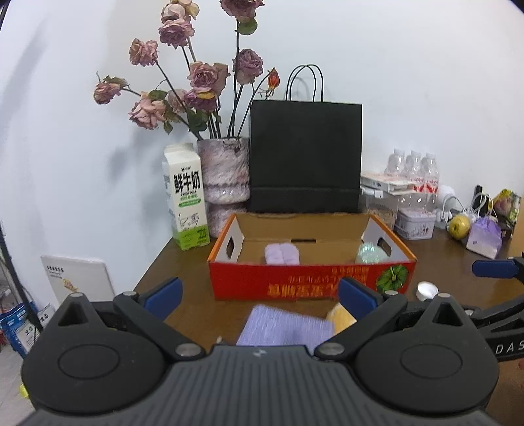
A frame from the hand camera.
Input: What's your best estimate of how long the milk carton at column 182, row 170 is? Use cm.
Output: approximately 23.2 cm
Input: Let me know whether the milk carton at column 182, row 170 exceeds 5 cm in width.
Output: yes
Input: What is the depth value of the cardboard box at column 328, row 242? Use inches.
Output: approximately 22.0 in
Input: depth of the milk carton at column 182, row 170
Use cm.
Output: approximately 48.5 cm
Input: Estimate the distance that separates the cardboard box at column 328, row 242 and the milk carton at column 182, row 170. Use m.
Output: approximately 0.363 m
